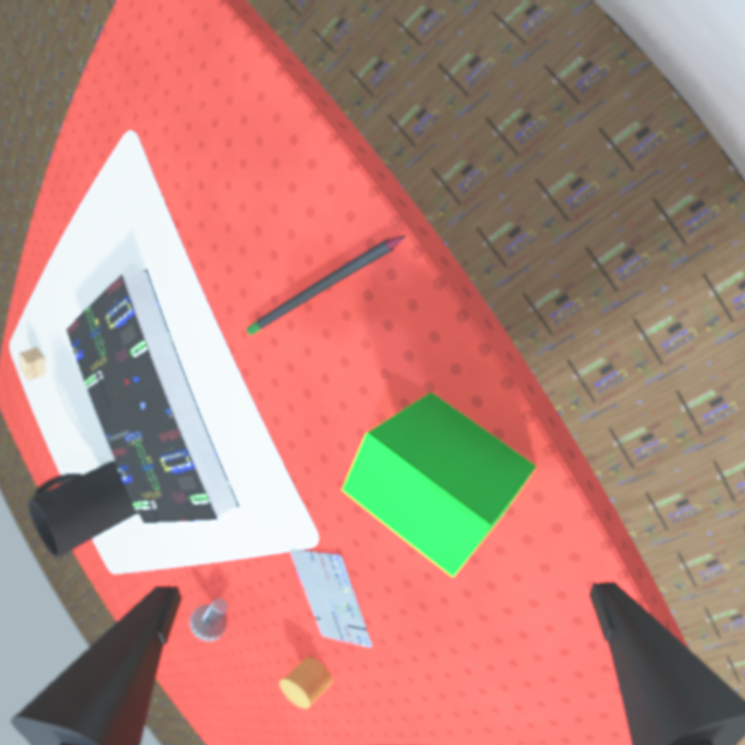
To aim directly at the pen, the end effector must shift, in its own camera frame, up.
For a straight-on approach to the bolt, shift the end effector 0.163 meters to the left and 0.313 meters down.
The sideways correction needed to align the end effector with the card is 0.037 meters to the left.
